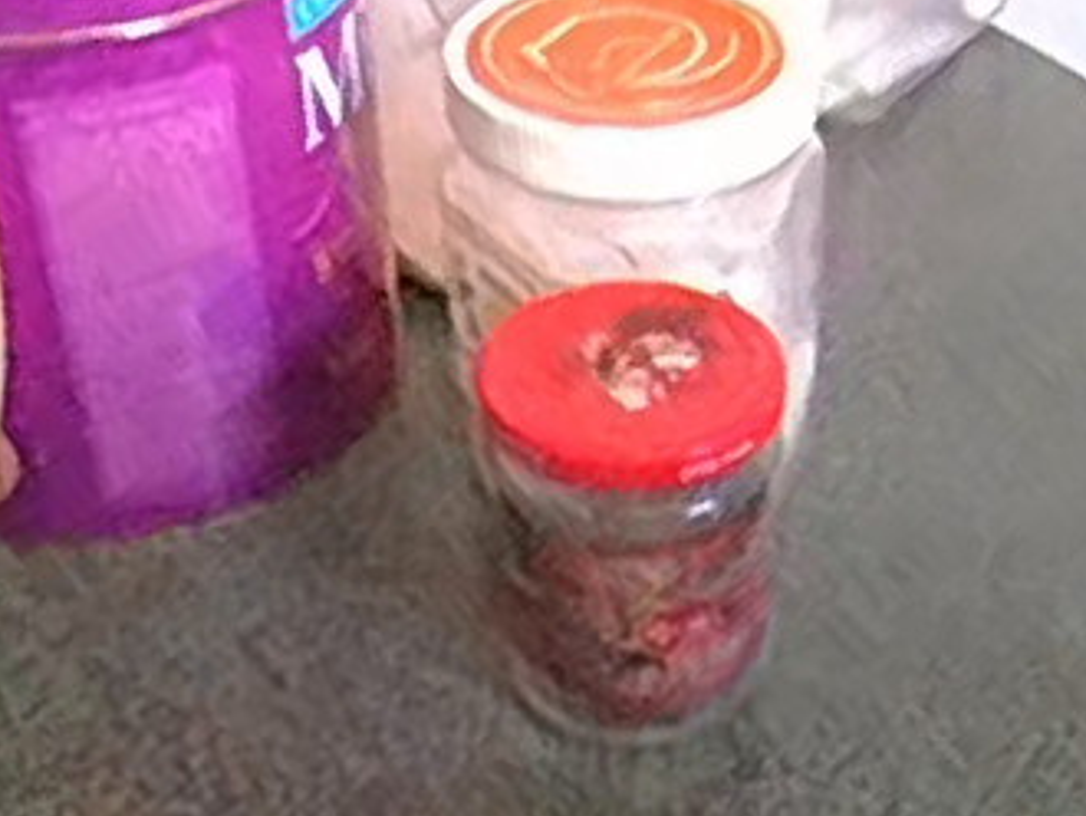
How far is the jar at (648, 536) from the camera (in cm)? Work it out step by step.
Edge pixels: (628, 281), (628, 734)
Real span ≈ 10.4 cm
Span in pixels = 734 - 281 = 453 px
Focal length ≈ 2030 px
Depth = focal length × real span / span in pixels = 2030 × 10.4 / 453 = 46.6 cm
